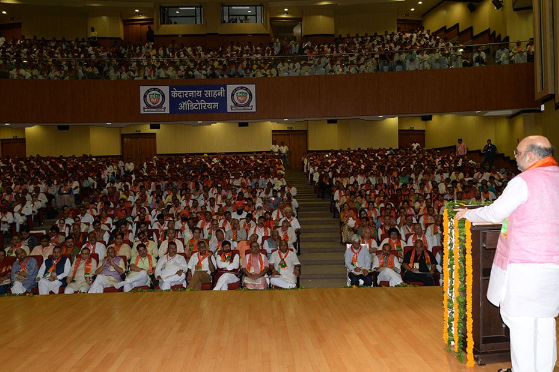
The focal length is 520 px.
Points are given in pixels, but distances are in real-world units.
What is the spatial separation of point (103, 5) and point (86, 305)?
2067 centimetres

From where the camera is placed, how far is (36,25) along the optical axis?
24.4 m

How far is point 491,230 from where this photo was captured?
365 centimetres

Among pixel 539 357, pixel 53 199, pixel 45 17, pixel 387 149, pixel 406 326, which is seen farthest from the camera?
pixel 45 17

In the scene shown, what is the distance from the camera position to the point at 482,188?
36.7 ft

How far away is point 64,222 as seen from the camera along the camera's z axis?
9961mm

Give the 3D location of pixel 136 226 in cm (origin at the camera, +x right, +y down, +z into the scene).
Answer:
(-270, 77, 982)

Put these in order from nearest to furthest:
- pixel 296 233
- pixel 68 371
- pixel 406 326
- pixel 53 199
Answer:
pixel 68 371
pixel 406 326
pixel 296 233
pixel 53 199

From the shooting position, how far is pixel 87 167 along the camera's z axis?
15.8 metres

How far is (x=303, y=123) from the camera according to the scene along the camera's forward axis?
23.7 m

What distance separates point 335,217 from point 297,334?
7.73m

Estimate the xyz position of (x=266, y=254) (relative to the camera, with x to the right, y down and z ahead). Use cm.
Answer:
(-19, 99, 756)

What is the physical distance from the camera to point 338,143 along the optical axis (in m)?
23.0

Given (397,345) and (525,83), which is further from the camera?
(525,83)

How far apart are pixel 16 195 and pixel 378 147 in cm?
1520

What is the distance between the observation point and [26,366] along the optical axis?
3954 mm

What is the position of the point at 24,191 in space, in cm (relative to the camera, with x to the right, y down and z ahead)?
(-575, 13, 1172)

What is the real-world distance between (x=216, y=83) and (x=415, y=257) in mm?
10526

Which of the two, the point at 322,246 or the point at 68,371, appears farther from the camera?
the point at 322,246

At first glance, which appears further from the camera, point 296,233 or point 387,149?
point 387,149

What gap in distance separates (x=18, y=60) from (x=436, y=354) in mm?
15462

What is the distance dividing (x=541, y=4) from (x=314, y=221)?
8.10 m

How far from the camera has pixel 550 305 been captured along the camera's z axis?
318 centimetres
